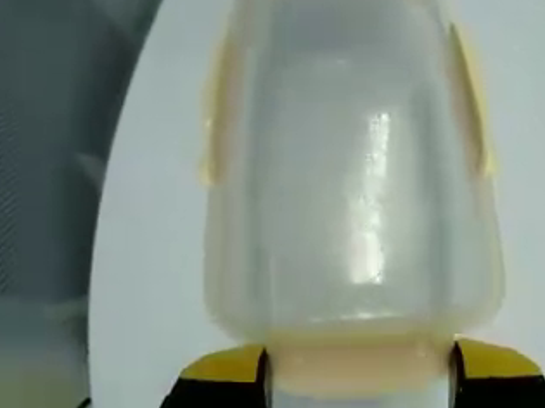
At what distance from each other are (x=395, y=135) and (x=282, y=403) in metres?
0.162

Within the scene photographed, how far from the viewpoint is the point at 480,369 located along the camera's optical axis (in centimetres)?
8.0

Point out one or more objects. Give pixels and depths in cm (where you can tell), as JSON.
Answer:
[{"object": "side latch", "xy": [473, 101]}, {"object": "container", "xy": [352, 178], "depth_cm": 18.1}]

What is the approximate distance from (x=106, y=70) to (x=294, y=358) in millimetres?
271

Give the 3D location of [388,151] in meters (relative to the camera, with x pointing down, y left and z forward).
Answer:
(-0.027, -0.060, 0.181)

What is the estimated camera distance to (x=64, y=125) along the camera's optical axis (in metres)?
0.245

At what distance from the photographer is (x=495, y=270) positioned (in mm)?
175

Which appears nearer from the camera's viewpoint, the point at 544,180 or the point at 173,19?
the point at 544,180

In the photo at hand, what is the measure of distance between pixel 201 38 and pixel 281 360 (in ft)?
0.780

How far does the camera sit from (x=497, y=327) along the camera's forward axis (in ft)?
0.559

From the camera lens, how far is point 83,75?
25.6 centimetres

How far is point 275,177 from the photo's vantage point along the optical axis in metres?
0.189

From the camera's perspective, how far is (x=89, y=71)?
0.852ft

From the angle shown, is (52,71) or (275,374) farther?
(52,71)

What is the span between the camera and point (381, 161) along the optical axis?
180mm

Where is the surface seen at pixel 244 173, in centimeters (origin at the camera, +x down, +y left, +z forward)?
(-1.6, 1.5, 19.2)

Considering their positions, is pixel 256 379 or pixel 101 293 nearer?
pixel 256 379

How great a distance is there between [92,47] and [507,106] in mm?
322
